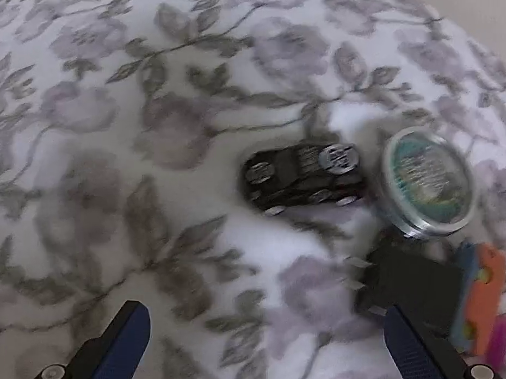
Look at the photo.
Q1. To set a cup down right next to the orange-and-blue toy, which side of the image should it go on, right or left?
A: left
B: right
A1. B

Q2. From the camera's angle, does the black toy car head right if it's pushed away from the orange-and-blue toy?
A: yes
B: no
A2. B

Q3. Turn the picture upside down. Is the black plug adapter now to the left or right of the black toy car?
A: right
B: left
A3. B

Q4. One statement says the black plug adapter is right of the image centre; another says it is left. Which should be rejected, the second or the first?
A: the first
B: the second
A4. B

